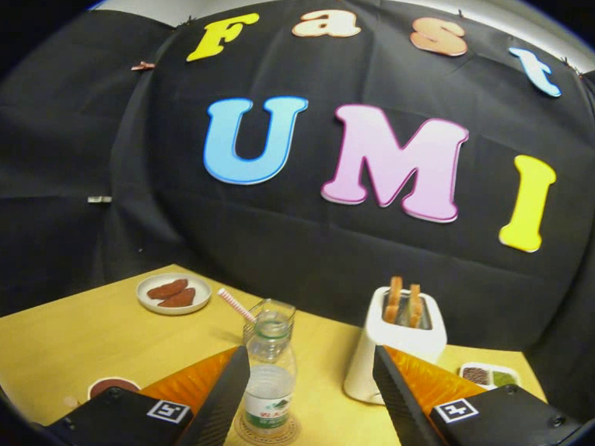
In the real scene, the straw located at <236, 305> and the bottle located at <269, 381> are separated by 264 mm, point to point.
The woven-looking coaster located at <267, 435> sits 201 mm from the camera.
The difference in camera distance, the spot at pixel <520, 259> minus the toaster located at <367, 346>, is 190 mm.
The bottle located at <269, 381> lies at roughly 185 mm from the camera.
